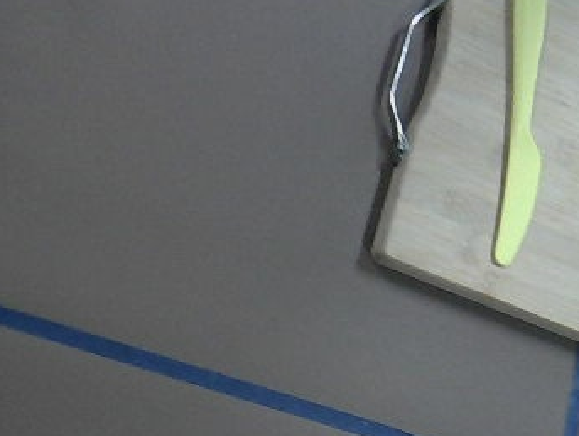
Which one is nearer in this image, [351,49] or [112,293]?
[112,293]

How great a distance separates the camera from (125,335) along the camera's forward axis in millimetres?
408

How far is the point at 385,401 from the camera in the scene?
0.444 meters

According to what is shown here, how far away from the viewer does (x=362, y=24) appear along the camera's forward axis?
0.489 metres

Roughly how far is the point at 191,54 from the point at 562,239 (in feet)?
0.800

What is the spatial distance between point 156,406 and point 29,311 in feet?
0.272

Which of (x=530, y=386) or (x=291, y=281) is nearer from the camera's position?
(x=291, y=281)

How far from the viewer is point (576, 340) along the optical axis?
487 millimetres

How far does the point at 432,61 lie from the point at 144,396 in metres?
0.262

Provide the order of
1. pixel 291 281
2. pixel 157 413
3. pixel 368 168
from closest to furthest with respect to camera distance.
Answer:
pixel 157 413 → pixel 291 281 → pixel 368 168

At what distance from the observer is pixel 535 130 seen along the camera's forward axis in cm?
49.4

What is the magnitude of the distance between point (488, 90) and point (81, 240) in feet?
0.841

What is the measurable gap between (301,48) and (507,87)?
0.415 feet

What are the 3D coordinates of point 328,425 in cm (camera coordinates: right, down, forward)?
(2.2, 11.4, 43.1)

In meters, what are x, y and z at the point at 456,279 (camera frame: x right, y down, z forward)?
(0.095, 0.036, 0.458)

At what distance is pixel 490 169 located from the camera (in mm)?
479

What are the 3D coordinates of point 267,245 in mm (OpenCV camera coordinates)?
(-12, 16, 443)

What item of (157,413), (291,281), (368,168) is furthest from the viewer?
(368,168)

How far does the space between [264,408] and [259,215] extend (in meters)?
0.107

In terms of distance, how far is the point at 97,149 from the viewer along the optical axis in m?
0.425

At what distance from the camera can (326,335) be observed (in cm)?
44.2

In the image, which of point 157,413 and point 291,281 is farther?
point 291,281

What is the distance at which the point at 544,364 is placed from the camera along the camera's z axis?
0.480m
